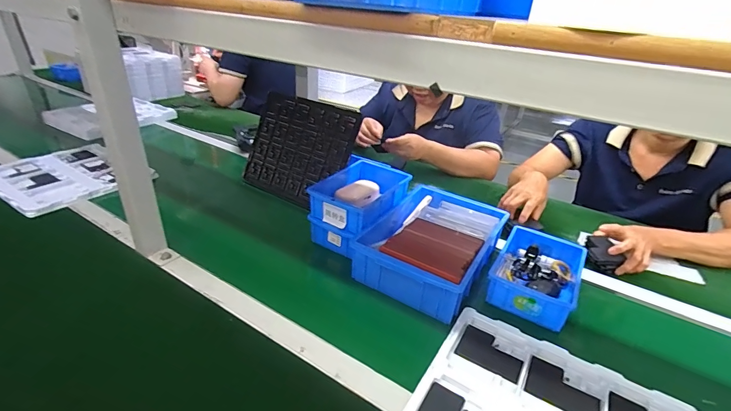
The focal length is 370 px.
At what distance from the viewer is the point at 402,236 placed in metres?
0.683

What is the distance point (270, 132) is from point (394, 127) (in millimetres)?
477

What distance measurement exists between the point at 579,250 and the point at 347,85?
1.627 meters

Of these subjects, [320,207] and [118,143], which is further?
[320,207]

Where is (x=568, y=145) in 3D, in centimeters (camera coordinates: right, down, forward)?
(57.3, -16.8, 104.4)

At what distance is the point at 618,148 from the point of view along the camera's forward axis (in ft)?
3.266

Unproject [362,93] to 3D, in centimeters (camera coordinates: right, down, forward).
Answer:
(-1.9, -65.1, 214.1)

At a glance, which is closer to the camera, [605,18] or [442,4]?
[605,18]

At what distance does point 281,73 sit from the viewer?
1438mm

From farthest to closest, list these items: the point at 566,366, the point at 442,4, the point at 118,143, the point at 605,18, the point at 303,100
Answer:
the point at 303,100, the point at 118,143, the point at 566,366, the point at 442,4, the point at 605,18

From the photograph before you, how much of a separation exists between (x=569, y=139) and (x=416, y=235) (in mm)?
646

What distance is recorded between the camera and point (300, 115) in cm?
92.2

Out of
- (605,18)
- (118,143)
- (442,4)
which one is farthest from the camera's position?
(118,143)

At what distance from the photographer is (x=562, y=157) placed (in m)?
1.039

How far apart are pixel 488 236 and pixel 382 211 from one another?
0.202 meters

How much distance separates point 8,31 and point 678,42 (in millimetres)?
2750

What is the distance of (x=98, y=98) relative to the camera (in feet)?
1.812

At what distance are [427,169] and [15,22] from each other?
2.322 m

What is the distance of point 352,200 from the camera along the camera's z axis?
0.755 meters

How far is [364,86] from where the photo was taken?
7.005 feet

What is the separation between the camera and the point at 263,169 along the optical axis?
975 mm

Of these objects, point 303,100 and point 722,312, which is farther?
point 303,100

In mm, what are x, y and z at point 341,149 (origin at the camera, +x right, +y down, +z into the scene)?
(-56, -130, 854)
